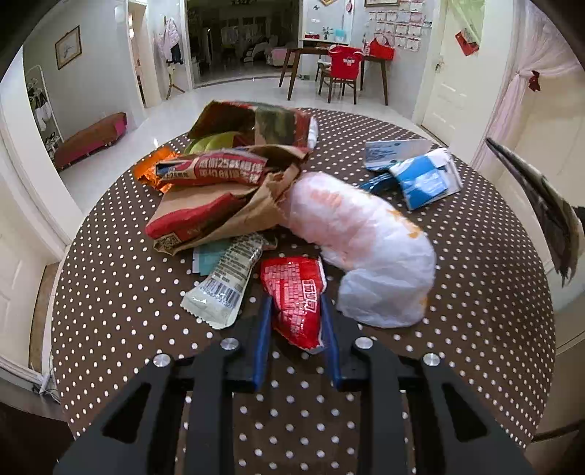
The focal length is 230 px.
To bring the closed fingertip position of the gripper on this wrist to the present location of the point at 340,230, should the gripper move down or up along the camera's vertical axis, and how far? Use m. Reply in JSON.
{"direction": "up", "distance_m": 0.044}

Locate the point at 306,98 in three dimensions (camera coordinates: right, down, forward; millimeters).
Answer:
(162, -1926, 2520)

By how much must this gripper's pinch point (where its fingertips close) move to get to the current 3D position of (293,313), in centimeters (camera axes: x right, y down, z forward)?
(0.0, 0.1, -1.4)

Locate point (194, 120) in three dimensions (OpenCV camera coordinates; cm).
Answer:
(-114.1, -142.4, 211.6)

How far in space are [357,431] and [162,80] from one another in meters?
4.647

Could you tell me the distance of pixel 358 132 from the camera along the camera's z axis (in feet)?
0.943

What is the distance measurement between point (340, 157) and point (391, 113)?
9.800 ft

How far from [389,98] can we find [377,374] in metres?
3.552

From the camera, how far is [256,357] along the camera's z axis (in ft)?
0.240

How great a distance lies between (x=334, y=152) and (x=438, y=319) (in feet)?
0.685

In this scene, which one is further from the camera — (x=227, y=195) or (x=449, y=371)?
(x=227, y=195)

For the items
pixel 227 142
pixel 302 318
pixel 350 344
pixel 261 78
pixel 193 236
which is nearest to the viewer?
pixel 350 344

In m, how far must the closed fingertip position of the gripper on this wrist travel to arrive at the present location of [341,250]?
0.044

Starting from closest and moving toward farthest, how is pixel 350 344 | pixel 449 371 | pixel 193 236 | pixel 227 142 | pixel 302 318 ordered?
pixel 449 371 → pixel 350 344 → pixel 302 318 → pixel 193 236 → pixel 227 142

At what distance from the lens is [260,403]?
10.1cm

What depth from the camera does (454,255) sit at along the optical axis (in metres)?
0.160

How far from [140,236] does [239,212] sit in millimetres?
116

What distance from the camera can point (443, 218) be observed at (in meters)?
0.187

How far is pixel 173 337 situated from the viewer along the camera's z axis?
122 millimetres

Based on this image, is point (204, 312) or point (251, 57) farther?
point (251, 57)

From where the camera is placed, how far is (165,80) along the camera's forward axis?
276.4 centimetres

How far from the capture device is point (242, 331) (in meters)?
0.087

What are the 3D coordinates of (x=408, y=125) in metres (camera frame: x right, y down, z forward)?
(1.385, -1.453, 2.215)

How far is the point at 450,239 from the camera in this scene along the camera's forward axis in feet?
0.562

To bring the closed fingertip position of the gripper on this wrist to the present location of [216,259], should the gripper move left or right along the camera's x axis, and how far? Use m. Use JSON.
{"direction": "left", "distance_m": 0.052}

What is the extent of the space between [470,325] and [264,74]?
486.7cm
